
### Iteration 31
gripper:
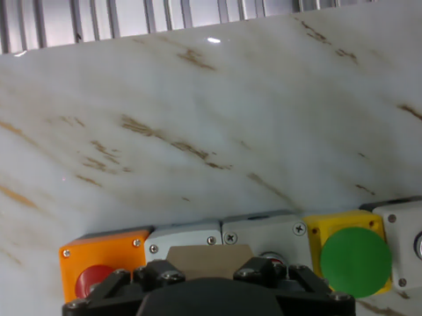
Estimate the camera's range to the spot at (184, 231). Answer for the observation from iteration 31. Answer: Approximately 36.1 cm

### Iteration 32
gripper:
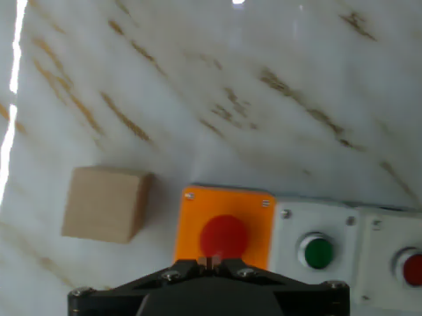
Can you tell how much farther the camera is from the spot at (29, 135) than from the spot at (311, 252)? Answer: Approximately 8.8 cm
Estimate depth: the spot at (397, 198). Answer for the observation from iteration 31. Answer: Approximately 42.2 cm
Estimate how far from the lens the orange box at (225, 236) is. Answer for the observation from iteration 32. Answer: Approximately 30.9 cm
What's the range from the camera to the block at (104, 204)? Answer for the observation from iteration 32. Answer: Approximately 34.1 cm
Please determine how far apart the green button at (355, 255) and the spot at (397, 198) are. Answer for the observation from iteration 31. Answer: Approximately 12.0 cm
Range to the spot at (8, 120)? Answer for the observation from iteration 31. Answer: Approximately 43.0 cm
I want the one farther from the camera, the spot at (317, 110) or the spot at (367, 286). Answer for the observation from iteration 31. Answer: The spot at (317, 110)
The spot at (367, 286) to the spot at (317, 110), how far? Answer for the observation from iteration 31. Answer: Approximately 18.4 cm
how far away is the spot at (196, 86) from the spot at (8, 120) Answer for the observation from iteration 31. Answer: Approximately 20.5 cm
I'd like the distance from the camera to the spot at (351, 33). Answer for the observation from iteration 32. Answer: Approximately 38.8 cm
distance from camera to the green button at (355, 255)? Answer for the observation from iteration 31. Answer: Approximately 33.7 cm
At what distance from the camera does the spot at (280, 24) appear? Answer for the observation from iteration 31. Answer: Approximately 42.8 cm
